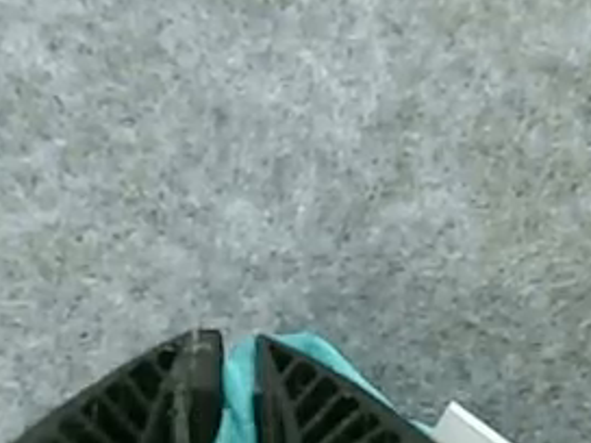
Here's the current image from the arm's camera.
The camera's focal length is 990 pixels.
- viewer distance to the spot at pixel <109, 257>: 141 mm
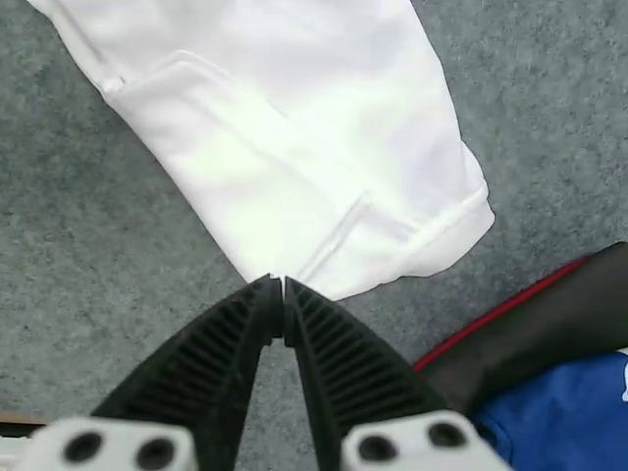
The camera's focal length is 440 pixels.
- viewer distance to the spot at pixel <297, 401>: 275 mm
